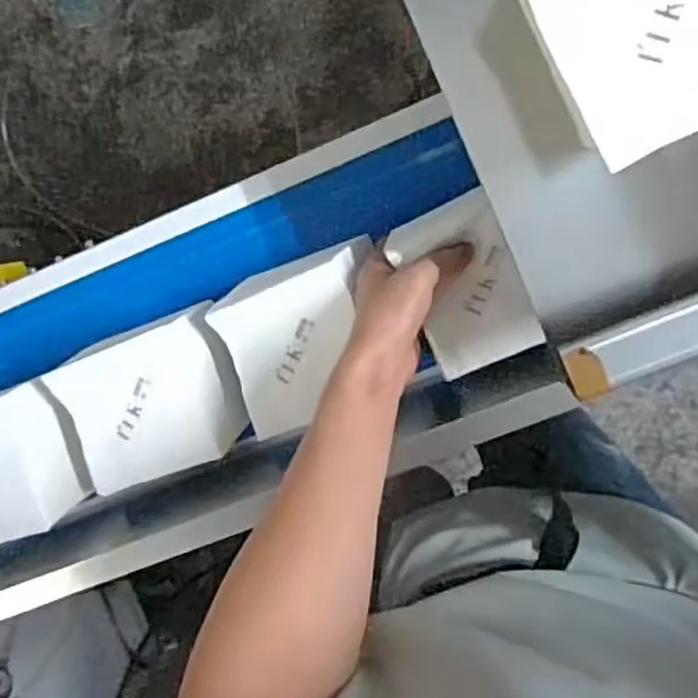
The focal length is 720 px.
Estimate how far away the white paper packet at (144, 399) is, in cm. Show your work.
Endpoints: (75, 431), (232, 370)
Physical size: about 14.1 cm
Apparent size = sqrt((232 - 75)^2 + (431 - 370)^2) = 168 px
Distance = focal length * physical size / apparent size = 720 * 14.1 / 168 = 60.4 cm
